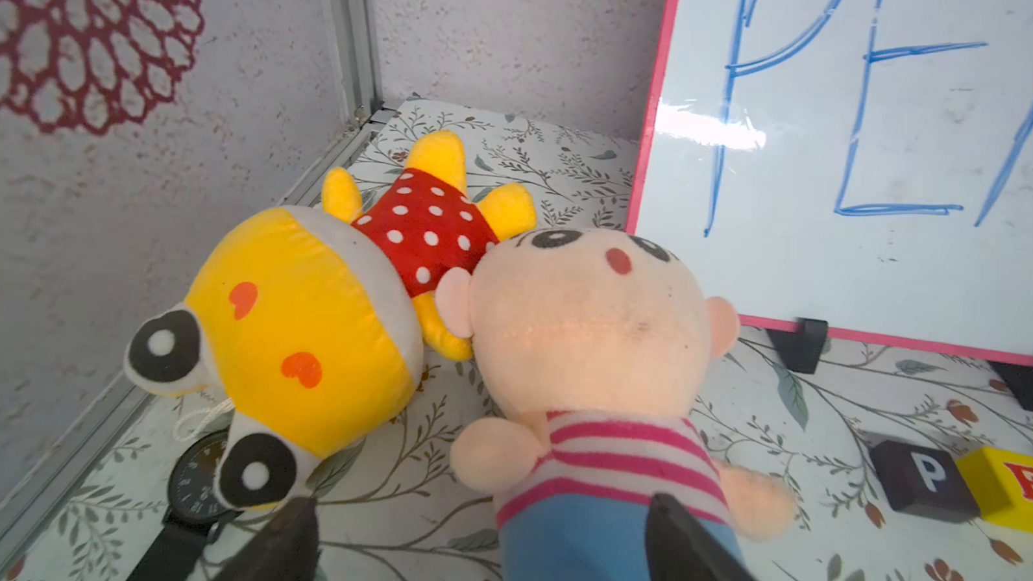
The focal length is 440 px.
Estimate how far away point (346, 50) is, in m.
0.464
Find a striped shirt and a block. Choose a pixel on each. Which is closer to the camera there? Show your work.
Striped shirt: pixel (620, 457), depth ≈ 15.0 cm
Block: pixel (923, 483), depth ≈ 20.8 cm
Comparison: 15.0 < 20.8
Answer: striped shirt
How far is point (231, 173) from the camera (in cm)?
35.3
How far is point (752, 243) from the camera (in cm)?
25.4
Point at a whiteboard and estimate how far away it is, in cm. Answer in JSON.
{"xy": [893, 178], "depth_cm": 24.2}
